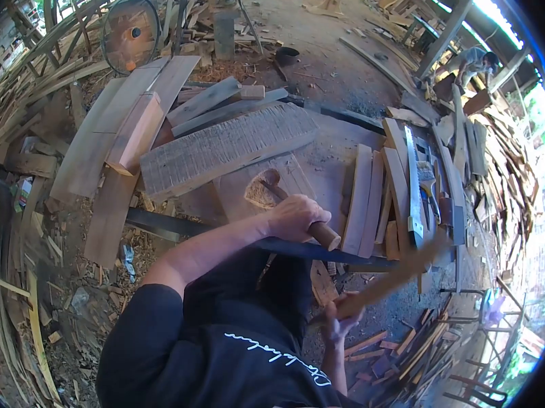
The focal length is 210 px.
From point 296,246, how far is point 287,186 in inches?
5.90

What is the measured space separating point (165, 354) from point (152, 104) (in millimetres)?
563

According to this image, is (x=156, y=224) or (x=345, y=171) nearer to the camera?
(x=156, y=224)

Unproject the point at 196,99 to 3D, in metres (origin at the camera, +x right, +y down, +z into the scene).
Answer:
(-0.226, -0.320, 0.549)

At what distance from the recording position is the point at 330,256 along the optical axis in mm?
515

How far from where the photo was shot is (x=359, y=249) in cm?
50.2

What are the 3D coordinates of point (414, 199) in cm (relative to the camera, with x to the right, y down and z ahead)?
(41.5, -1.4, 50.8)

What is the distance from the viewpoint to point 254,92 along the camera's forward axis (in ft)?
1.88

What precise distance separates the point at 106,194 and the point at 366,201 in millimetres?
728

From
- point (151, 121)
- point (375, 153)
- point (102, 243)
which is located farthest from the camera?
point (375, 153)

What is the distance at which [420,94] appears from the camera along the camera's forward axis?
1840mm

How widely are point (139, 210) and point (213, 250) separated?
0.971 ft

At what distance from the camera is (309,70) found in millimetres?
1613

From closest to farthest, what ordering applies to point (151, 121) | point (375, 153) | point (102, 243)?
point (102, 243)
point (151, 121)
point (375, 153)

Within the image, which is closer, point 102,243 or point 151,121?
point 102,243

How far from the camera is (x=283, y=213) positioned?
1.242 feet

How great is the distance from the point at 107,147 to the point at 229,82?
1.368ft

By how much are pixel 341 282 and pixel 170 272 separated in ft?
3.54

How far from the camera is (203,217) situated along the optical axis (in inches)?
19.69

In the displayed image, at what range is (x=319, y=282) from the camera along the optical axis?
1074 millimetres

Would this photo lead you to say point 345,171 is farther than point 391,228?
Yes

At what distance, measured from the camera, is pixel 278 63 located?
155.0 centimetres

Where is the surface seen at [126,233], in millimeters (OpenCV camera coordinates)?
(-886, 179, 1046)
